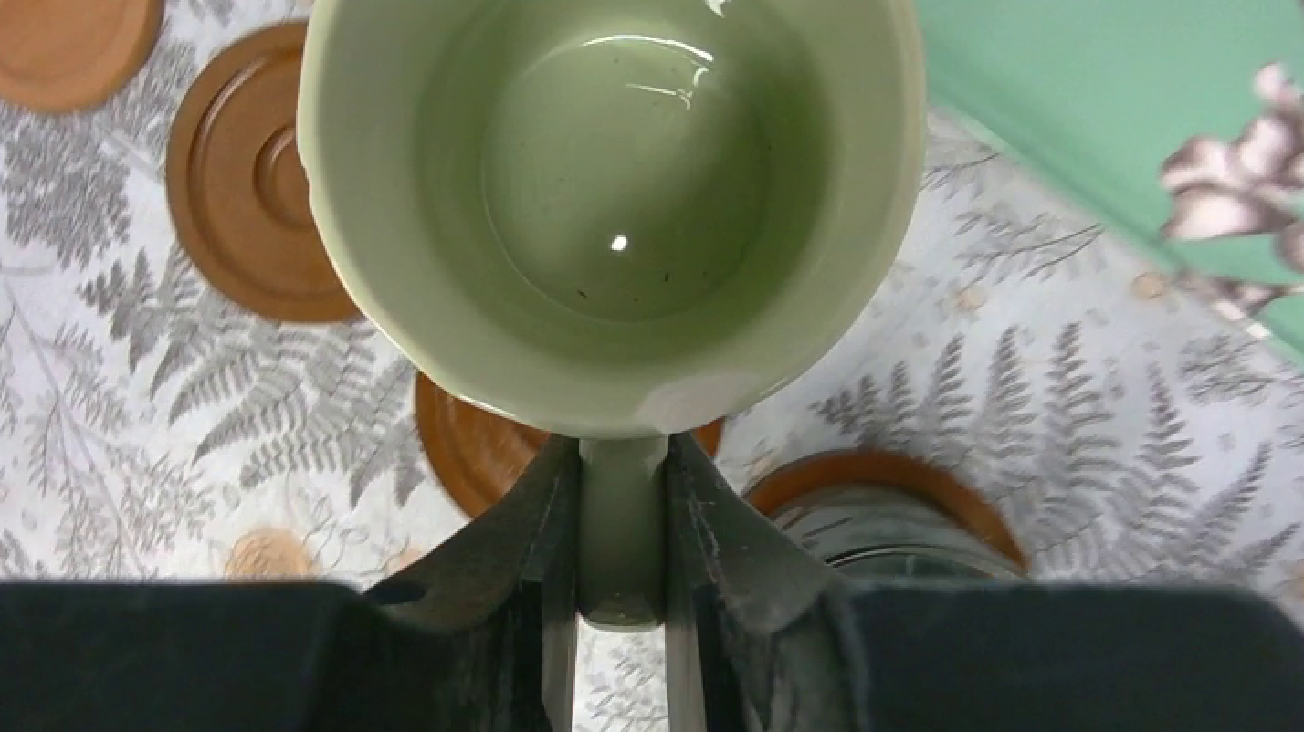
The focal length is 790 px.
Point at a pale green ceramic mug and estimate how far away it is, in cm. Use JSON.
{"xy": [610, 106], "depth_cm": 13.2}
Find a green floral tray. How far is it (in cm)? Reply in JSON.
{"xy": [1158, 39], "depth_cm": 25.1}
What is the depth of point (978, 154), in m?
0.263
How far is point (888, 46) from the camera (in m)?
0.106
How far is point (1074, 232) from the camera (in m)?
0.260
